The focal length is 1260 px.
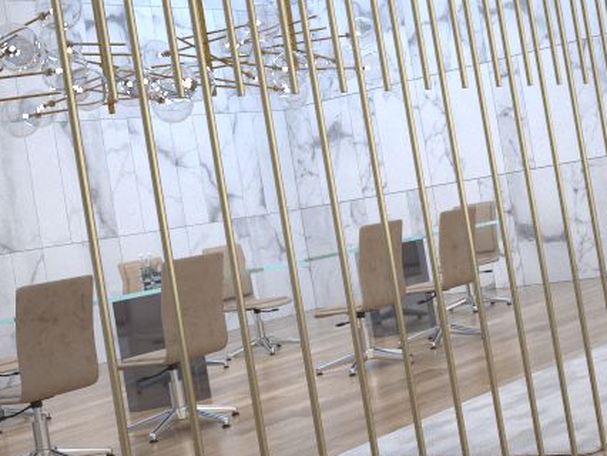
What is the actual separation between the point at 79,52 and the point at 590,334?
391 centimetres

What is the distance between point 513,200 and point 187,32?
4218 millimetres

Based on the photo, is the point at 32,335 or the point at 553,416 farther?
the point at 32,335

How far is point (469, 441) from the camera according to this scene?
18.3 ft

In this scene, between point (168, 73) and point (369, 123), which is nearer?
point (369, 123)

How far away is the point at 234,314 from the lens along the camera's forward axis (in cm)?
1463

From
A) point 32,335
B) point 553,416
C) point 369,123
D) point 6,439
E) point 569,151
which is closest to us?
point 369,123

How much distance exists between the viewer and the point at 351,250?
905cm

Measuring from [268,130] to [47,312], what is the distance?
10.4ft

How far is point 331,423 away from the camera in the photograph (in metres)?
6.78

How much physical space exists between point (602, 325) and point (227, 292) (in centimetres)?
369

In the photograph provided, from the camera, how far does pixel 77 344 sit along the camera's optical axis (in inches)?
264

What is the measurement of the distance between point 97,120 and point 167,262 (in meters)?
10.3

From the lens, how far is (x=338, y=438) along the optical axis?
20.7 feet

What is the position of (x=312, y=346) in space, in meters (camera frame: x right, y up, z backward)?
(0.09, -1.03, -11.06)

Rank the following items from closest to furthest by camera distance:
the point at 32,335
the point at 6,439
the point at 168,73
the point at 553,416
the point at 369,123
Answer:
the point at 369,123 < the point at 553,416 < the point at 32,335 < the point at 6,439 < the point at 168,73

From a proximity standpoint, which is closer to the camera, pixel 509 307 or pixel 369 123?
pixel 369 123

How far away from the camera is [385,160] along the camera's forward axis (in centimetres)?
1483

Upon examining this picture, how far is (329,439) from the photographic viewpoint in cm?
631

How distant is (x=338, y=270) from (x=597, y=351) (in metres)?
7.95

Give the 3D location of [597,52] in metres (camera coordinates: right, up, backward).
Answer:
(3.06, 1.83, -12.94)

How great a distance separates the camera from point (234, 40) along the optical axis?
142 inches

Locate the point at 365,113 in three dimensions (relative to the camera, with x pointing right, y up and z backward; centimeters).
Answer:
(20, 37, -405)
